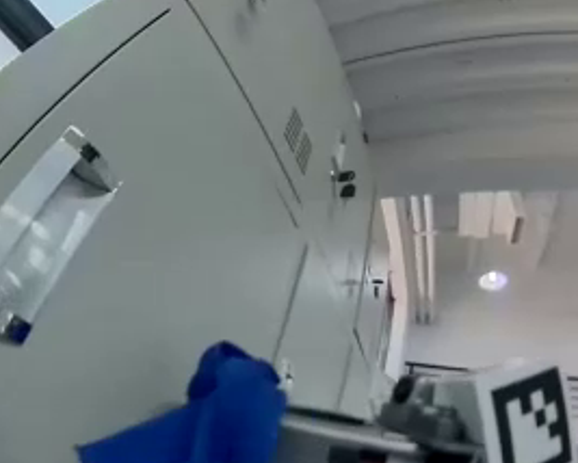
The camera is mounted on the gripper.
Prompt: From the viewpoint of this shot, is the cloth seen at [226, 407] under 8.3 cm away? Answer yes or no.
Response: No.

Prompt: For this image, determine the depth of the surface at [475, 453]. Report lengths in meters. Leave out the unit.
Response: 0.120

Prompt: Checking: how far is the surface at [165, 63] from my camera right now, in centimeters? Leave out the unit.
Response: 22.2

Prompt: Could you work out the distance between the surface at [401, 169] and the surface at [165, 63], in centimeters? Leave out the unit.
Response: 189.4

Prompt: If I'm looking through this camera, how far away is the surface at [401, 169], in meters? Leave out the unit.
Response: 1.955

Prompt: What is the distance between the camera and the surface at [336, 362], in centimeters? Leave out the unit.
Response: 53.0

